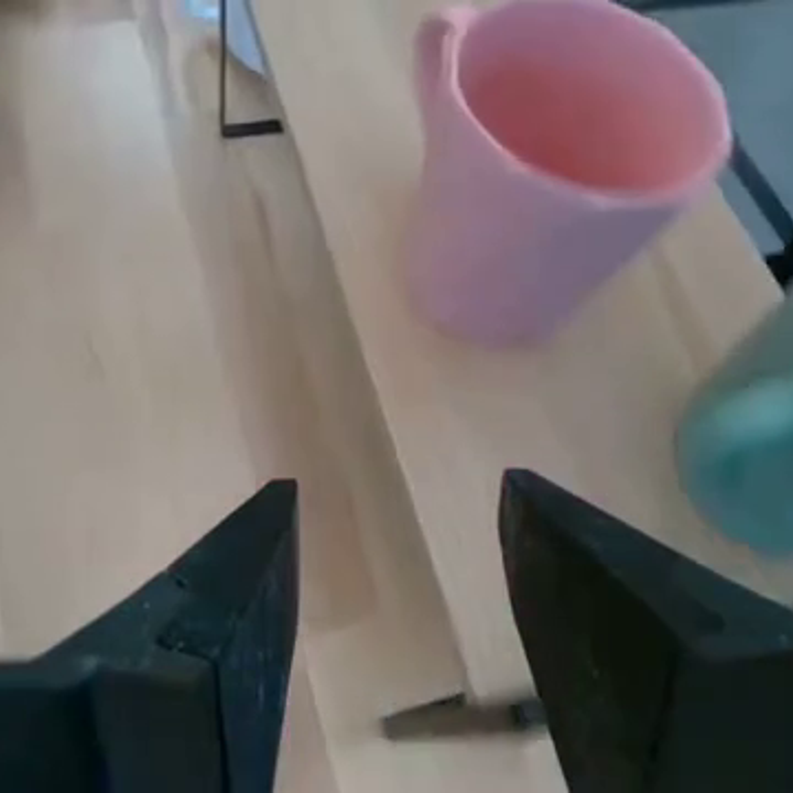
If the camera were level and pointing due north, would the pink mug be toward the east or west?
east

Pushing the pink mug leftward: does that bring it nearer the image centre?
yes

